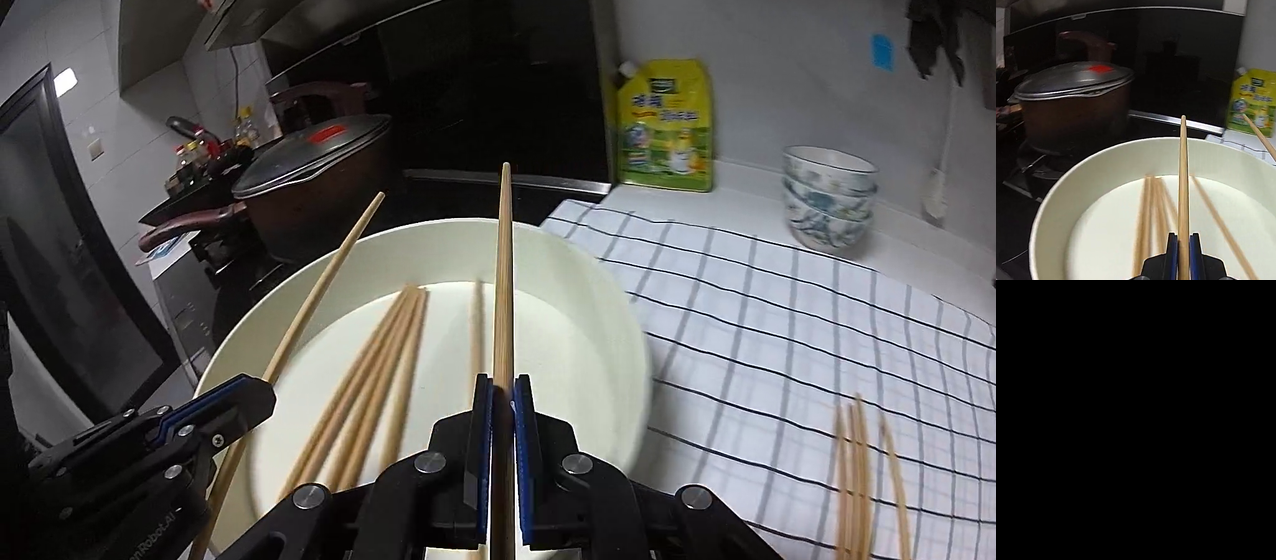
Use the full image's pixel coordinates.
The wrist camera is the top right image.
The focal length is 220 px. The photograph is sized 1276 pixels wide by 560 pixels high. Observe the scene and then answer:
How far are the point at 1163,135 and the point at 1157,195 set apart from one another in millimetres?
249

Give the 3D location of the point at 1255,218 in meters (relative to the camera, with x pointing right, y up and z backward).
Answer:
(0.148, -0.096, -0.233)

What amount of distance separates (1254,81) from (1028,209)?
56.5 cm

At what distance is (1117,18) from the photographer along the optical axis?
52.6 cm

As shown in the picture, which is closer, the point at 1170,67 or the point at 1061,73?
the point at 1061,73

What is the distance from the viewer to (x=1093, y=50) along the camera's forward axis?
1.192 ft

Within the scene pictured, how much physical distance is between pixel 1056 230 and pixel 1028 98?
6.91 inches

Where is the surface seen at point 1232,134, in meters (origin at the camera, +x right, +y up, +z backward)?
(0.235, 0.020, -0.510)

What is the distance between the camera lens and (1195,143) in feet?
0.97

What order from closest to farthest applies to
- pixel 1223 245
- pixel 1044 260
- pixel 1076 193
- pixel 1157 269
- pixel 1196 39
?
pixel 1157 269 → pixel 1044 260 → pixel 1223 245 → pixel 1076 193 → pixel 1196 39

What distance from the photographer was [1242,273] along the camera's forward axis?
0.552 feet

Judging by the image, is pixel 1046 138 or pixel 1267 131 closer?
pixel 1046 138

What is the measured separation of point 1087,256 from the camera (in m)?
0.20

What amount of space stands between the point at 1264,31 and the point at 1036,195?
0.60 m

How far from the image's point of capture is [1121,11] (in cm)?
51.2

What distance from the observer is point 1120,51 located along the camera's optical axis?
562 millimetres

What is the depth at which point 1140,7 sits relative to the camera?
488 mm
